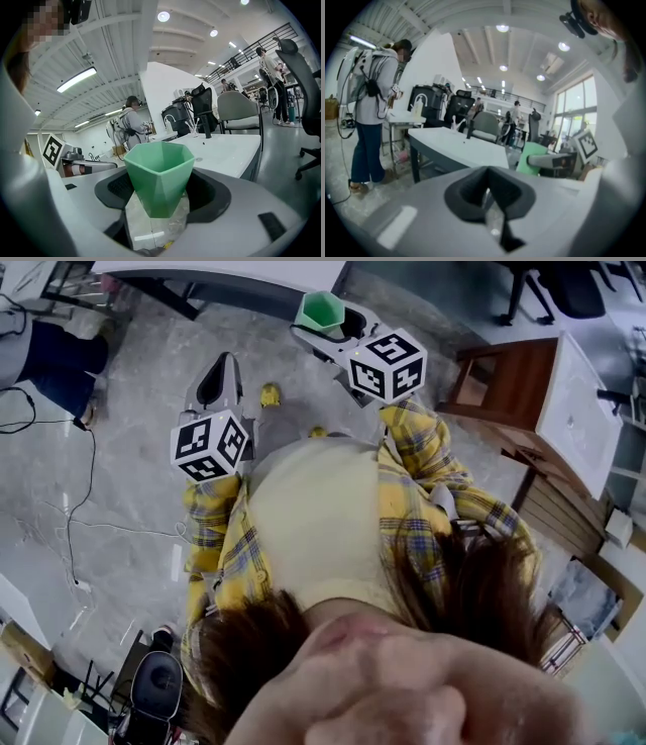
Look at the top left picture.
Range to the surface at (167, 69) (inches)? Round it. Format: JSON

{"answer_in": 113}

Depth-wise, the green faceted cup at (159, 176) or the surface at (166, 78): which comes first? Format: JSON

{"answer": "green faceted cup at (159, 176)"}

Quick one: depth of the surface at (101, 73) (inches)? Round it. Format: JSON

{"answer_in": 52}

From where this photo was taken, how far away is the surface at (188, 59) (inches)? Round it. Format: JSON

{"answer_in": 168}

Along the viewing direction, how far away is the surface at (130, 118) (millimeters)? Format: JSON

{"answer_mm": 987}

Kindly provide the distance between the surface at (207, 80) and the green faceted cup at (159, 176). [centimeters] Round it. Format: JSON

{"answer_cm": 714}

